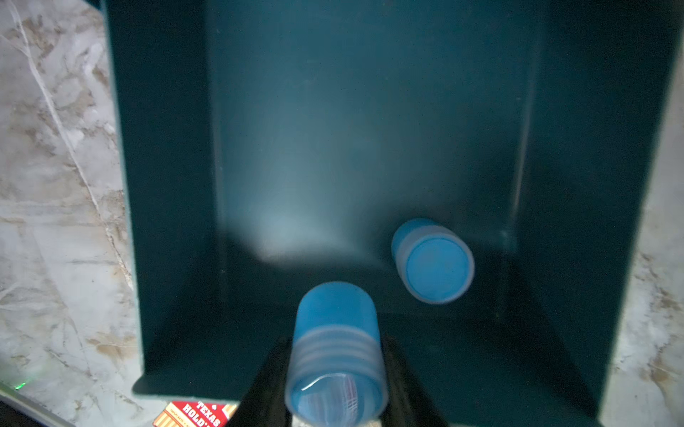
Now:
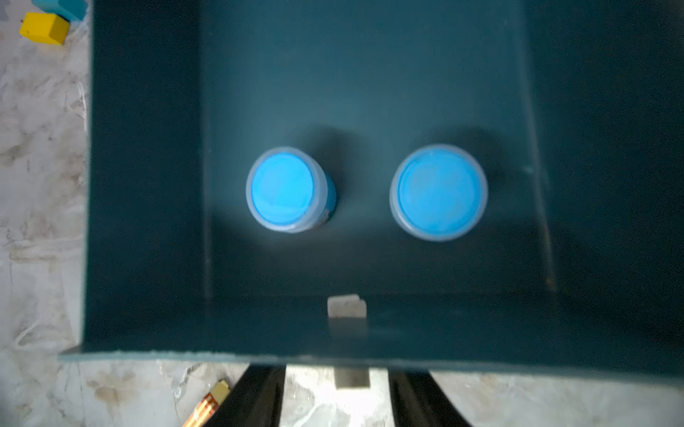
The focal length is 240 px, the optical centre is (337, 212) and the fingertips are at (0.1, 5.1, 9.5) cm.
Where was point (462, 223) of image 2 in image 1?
[451, 293]
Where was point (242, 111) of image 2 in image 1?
[255, 132]
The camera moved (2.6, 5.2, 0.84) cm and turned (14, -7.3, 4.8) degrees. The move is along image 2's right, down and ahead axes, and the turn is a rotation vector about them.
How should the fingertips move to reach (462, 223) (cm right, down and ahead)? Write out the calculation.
In image 1: (451, 293)
Lens distortion: small
Without the rotation = (451, 293) rotated by (-14, 7.3, -4.8) degrees = (520, 362)
Disparity in y = 362 - 223 = 139 px
Pixels from centre = 362 - 212 = 150 px
Depth = (focal length * move down - pixels from centre * move ahead) / disparity = (240 * 5.2 - 150 * 0.84) / 139 = (1248 - 126) / 139 = 1122 / 139 = 8.1 cm
Right of the camera = (x - centre x) * depth / focal length = (462 - 337) * 8.1 / 240 = 4.2 cm
Down from the camera = (y - centre y) * depth / focal length = (223 - 212) * 8.1 / 240 = 0.4 cm
Offset = (right, down, depth) - fingertips = (4.2, 0.4, 8.1) - (0.1, 5.1, 9.5) = (4.1, -4.7, -1.4) cm
Would closing now pinch that exact spot? no
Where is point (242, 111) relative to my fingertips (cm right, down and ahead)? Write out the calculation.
In image 1: (255, 132)
Lens distortion: small
Without the rotation = (255, 132) rotated by (-14, 7.3, -4.8) degrees = (287, 200)
Disparity in y = 200 - 111 = 89 px
Pixels from centre = 200 - 212 = -12 px
Depth = (focal length * move down - pixels from centre * move ahead) / disparity = (240 * 5.2 - (-12) * 0.84) / 89 = (1248 - (-10.08)) / 89 = 1258.08 / 89 = 14.1 cm
Right of the camera: about -5.6 cm
Down from the camera: about -5.6 cm
Offset = (right, down, depth) - fingertips = (-5.6, -5.6, 14.1) - (0.1, 5.1, 9.5) = (-5.7, -10.7, 4.6) cm
Would closing now pinch that exact spot? no
